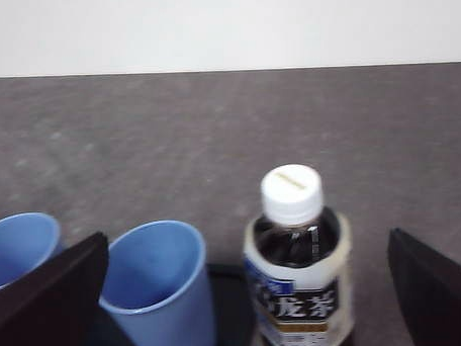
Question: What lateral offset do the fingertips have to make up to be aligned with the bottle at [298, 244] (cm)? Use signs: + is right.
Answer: 2.6

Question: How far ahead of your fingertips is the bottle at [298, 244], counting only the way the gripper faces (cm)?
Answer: 9.6

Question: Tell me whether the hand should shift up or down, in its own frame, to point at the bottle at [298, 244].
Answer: down

